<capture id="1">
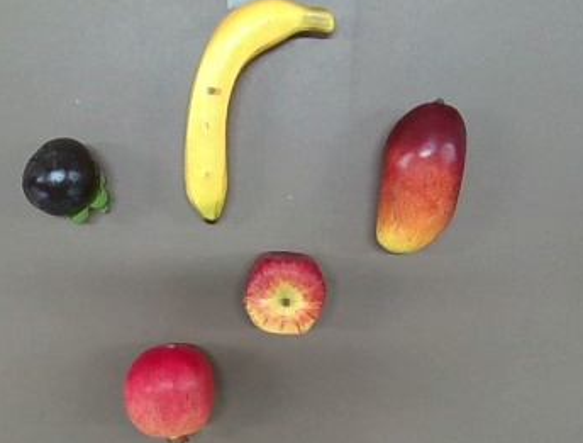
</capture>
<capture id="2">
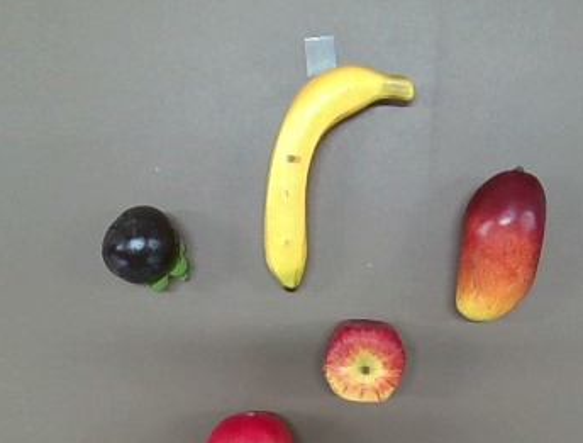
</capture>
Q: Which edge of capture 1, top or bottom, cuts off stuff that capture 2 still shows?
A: top
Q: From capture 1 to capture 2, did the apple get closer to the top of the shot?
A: no
